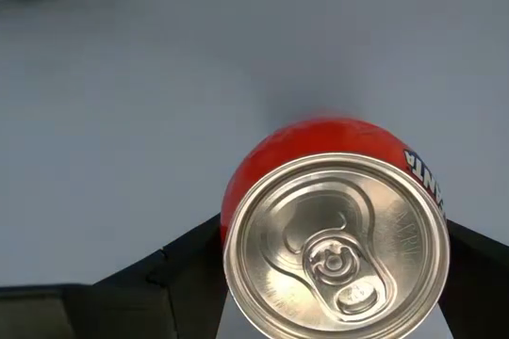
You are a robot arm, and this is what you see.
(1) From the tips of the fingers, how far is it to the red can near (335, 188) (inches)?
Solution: 1.4 in.
